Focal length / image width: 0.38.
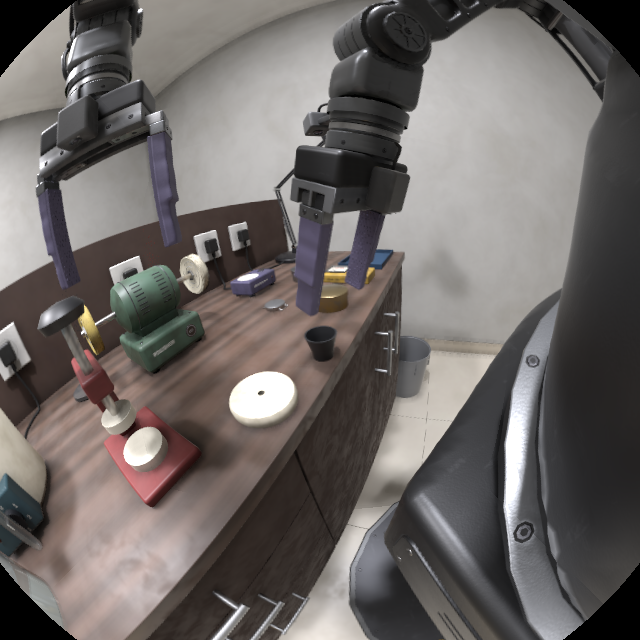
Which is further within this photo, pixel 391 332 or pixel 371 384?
pixel 371 384

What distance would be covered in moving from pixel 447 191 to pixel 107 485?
5.191 ft

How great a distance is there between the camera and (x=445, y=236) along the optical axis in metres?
1.201

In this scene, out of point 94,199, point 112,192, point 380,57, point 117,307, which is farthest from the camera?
point 112,192

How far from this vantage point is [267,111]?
1.163 meters

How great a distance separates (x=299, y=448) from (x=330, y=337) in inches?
5.79

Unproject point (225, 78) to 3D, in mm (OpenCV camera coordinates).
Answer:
(-716, -1830, 1074)

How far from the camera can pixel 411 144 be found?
1.019 meters

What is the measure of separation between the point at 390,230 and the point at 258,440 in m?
1.361

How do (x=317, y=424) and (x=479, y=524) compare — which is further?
(x=317, y=424)

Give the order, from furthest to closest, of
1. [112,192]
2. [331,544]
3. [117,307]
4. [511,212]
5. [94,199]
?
1. [112,192]
2. [94,199]
3. [511,212]
4. [331,544]
5. [117,307]

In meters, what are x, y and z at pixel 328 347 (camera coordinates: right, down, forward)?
(0.010, 0.034, 0.296)

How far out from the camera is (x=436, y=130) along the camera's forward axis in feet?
3.026

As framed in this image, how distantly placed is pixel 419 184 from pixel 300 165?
1.283 m

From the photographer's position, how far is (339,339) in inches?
13.84

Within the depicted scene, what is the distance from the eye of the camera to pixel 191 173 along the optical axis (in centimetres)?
158.2

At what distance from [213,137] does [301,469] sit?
6.868ft

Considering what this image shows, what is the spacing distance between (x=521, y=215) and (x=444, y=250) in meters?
0.545

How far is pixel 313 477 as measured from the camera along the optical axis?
29.9cm

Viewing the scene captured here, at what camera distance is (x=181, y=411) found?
0.802 ft

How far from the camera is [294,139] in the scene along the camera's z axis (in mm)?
1222

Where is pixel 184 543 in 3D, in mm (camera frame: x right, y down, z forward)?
(-104, 172, 108)
